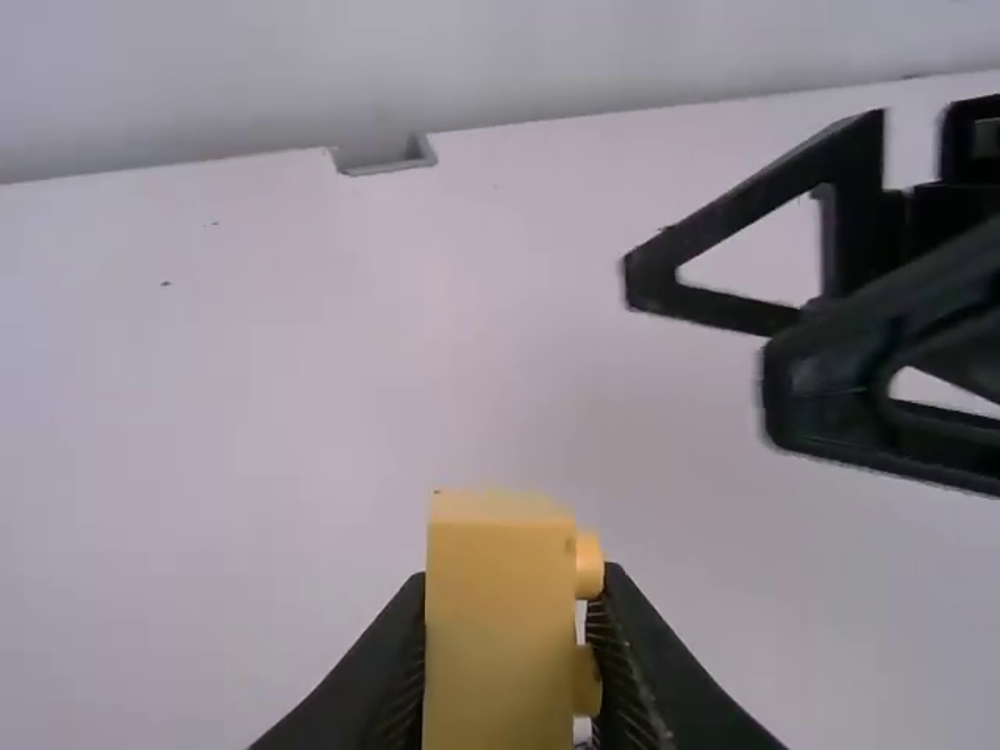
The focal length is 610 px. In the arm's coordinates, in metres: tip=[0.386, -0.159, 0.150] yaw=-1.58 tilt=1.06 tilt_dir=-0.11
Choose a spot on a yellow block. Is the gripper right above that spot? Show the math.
Yellow block: at (500, 625)
Where the gripper would land: (516, 602)
Gap right in the picture ≈ -0.005 m
Gap up in the picture ≈ -0.008 m
Picture right, in the arm's axes = (cos(yaw), sin(yaw)) = (cos(-1.58), sin(-1.58)) = (-0.009, -1.000)
Picture up, in the arm's axes = (-sin(yaw), cos(yaw)) = (1.000, -0.009)
Move = gap right × picture right + gap up × picture up = -0.005 × (-0.009, -1.000) + (-0.008) × (1.000, -0.009) = (-0.008, 0.005) m
New position = tip + move = (0.386, -0.159) + (-0.008, 0.005) = (0.378, -0.154) m
Length of the move = √((-0.008)² + 0.005²) = 0.009 m
Lined up (within 0.02 m)? 0.009 < 0.02, so yes
